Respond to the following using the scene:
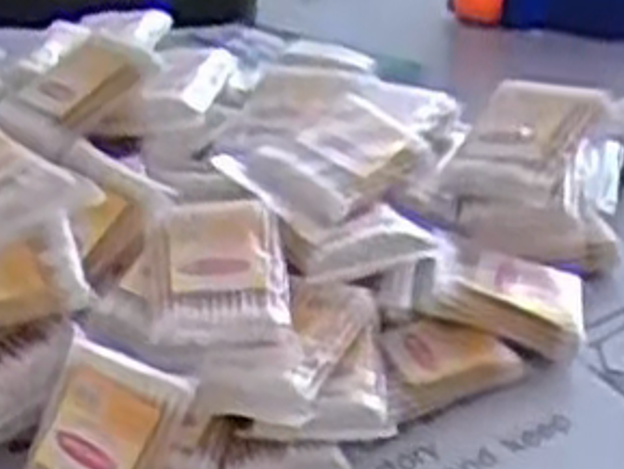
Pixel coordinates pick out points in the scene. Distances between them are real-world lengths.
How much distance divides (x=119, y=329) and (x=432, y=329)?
0.461ft

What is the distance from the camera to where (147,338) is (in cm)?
60.2

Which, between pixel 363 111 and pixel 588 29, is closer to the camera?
pixel 363 111

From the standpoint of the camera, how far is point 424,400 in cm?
63.3

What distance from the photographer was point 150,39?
866 mm

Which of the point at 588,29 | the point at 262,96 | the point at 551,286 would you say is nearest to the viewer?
the point at 551,286

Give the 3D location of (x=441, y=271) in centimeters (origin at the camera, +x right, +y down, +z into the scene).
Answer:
(5.7, 1.6, 64.6)

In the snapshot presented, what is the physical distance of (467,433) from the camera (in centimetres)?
62.4

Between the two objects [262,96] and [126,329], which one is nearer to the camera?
[126,329]

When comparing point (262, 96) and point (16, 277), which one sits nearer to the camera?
point (16, 277)

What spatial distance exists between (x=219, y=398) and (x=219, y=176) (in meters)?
0.12

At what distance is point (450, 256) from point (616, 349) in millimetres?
86

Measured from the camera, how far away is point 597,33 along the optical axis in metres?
0.93

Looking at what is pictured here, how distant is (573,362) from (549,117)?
0.398 ft

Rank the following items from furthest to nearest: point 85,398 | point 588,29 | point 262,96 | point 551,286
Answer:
1. point 588,29
2. point 262,96
3. point 551,286
4. point 85,398

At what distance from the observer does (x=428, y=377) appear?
635 mm

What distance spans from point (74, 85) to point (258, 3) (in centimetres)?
32.2

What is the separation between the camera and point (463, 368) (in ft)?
2.10

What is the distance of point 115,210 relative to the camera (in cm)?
63.8

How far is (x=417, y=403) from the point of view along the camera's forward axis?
0.63 metres

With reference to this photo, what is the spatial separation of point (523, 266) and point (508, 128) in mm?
77

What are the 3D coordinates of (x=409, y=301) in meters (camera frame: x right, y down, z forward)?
(0.043, 0.030, 0.648)

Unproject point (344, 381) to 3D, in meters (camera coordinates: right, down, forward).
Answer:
(0.013, 0.061, 0.602)
